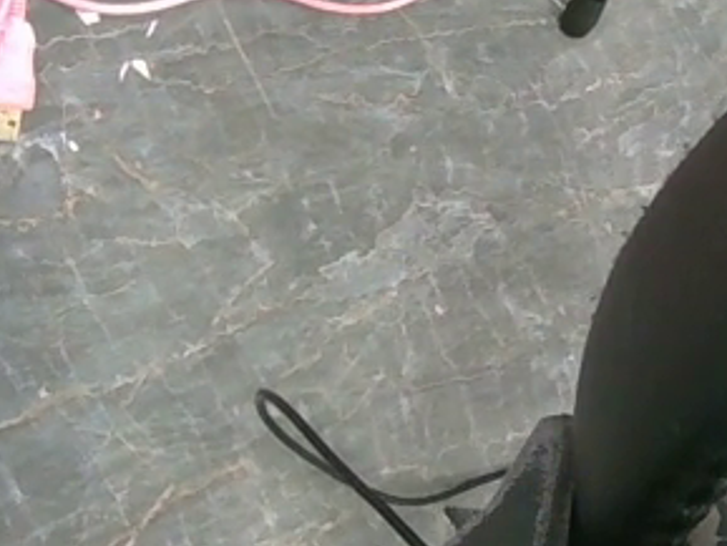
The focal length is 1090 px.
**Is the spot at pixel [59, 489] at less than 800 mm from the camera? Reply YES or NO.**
YES

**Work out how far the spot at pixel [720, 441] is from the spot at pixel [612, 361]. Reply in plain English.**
I'd say 15 mm.

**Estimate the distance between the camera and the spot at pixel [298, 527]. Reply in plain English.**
Somewhere near 450 mm.

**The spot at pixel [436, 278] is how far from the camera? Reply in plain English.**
The depth is 503 mm.

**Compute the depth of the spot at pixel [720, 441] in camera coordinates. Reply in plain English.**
Approximately 81 mm.

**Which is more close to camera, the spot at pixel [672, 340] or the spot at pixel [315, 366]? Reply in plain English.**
Pretty sure it's the spot at pixel [672, 340].

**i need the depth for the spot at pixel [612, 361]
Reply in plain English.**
95 mm, roughly.

